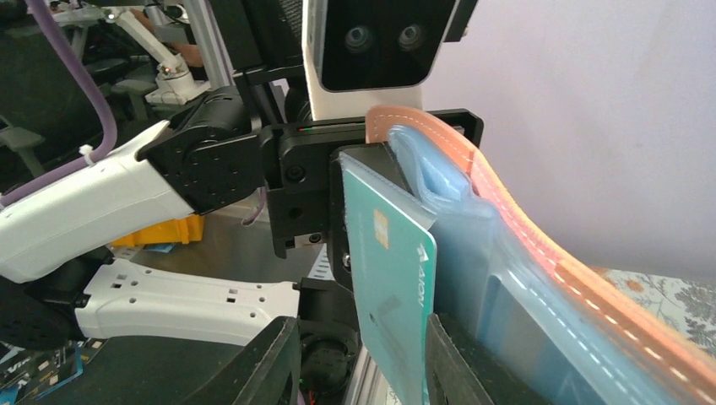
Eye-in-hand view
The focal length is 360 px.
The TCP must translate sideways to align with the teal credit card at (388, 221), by 0.006 metres right.
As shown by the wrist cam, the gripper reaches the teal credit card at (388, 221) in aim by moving up.
